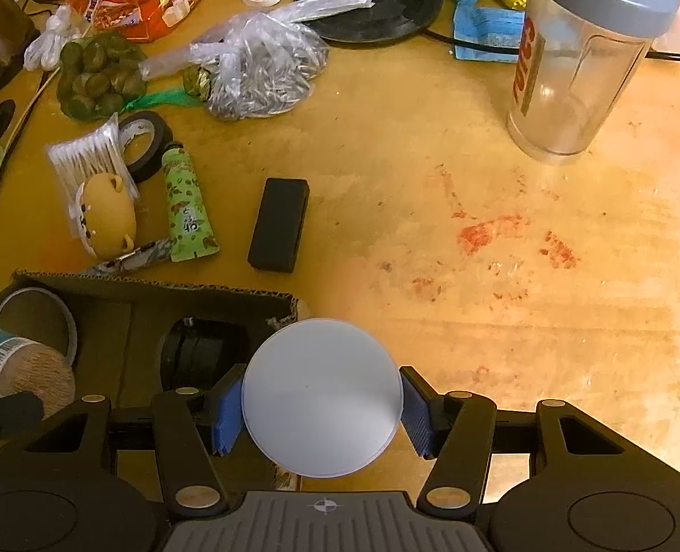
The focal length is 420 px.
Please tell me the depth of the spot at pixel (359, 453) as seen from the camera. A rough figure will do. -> 113mm
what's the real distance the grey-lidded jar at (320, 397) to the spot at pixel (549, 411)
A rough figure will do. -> 60mm
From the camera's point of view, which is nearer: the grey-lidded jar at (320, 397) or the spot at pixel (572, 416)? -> the spot at pixel (572, 416)
